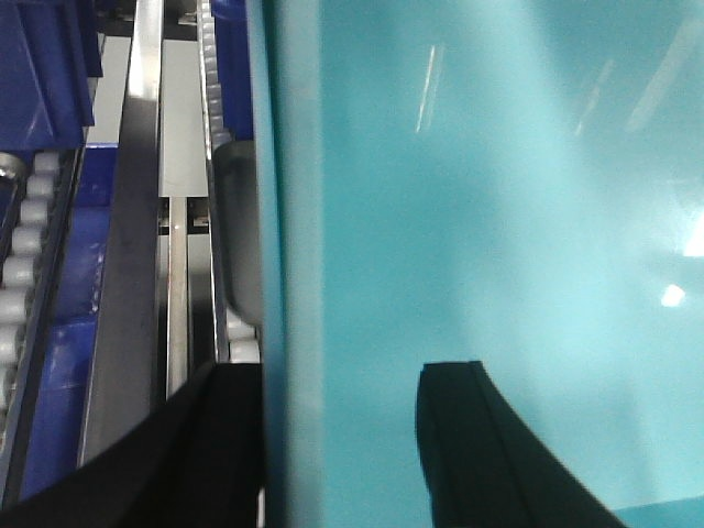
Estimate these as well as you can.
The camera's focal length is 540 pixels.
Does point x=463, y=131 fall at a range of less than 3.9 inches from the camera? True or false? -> False.
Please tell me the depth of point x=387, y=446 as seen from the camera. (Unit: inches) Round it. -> 8 inches.
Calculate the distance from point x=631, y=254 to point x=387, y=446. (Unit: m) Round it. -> 0.12 metres.
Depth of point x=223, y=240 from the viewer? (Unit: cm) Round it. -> 50 centimetres.
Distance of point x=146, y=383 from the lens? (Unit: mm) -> 361 millimetres.
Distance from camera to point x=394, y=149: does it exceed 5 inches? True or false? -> True.
